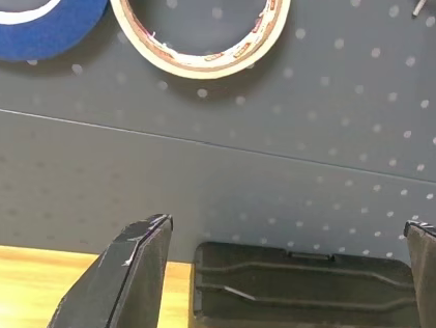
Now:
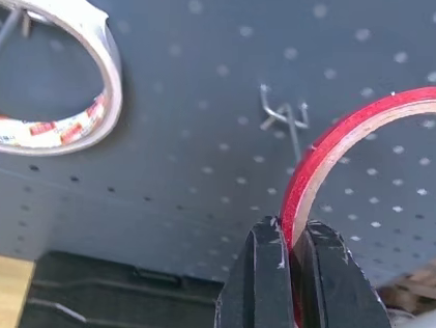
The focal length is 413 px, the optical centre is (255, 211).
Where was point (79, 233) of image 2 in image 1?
[235, 206]
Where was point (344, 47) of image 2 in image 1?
out of view
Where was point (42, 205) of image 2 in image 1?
[204, 173]
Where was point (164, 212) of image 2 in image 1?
[317, 158]
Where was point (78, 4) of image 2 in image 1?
out of view
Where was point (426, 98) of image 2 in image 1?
out of view
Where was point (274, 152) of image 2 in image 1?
[427, 45]
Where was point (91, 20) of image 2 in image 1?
out of view
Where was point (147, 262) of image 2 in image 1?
[300, 235]
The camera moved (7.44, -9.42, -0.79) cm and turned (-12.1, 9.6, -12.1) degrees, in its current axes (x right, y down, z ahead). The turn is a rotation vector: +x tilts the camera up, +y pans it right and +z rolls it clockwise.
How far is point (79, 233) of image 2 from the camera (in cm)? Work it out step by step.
Match in image 1: (235, 206)
Lens distortion: small
Corrected for the turn = (235, 206) rotated by (12.1, -9.6, 12.1) degrees = (174, 105)
Parallax in y = 105 - 233 = -128 px
Pixels from centre = 105 - 211 = -106 px
Depth = (focal length × move down - pixels from centre × move ahead) / parallax = (413 × (-9.42) - (-106) × (-0.79)) / (-128) = (-3890.46 - 83.74) / (-128) = -3974.2 / (-128) = 31.0 cm
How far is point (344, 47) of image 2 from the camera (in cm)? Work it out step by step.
Match in image 1: out of view, so can't triangulate
Depth by eye ≈ 19.2 cm
